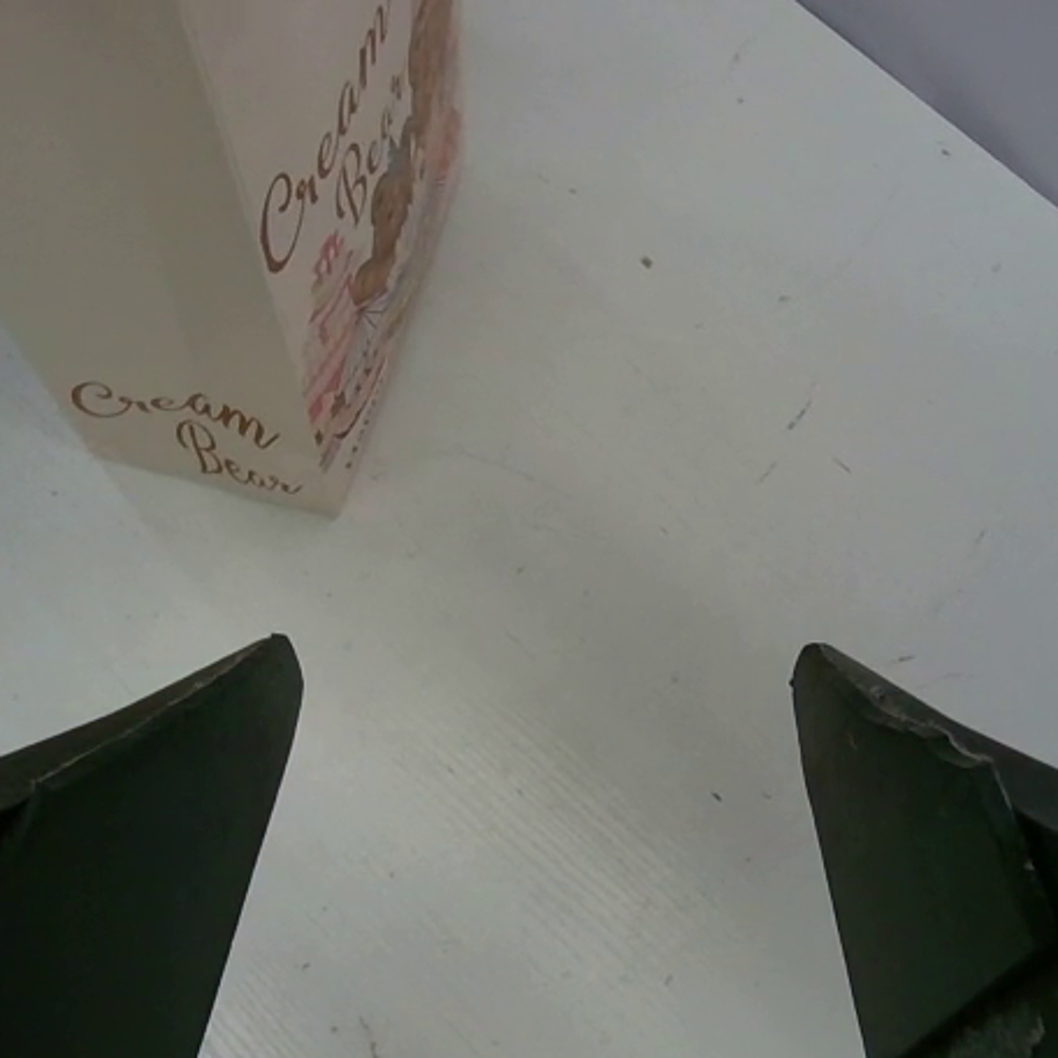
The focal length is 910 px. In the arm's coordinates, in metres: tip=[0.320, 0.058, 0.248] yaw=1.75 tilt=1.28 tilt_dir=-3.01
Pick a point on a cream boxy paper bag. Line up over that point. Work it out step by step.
Cream boxy paper bag: pixel (189, 189)
Spot straight below the gripper: (470, 825)
Offset right in the picture ≈ -0.084 m
Offset up in the picture ≈ 0.123 m
Picture right, in the arm's axes = (cos(yaw), sin(yaw)) = (cos(1.75), sin(1.75)) = (-0.178, 0.984)
Picture up, in the arm's axes = (-sin(yaw), cos(yaw)) = (-0.984, -0.178)
Move = offset right * picture right + offset up * picture up = -0.084 * (-0.178, 0.984) + 0.123 * (-0.984, -0.178) = (-0.106, -0.105) m
Target = tip + move = (0.320, 0.058) + (-0.106, -0.105) = (0.214, -0.047) m
Length of the move = sqrt((-0.106)^2 + (-0.105)^2) = 0.149 m
Lined up before moving (within 0.02 m)? 0.149 >= 0.02, so no
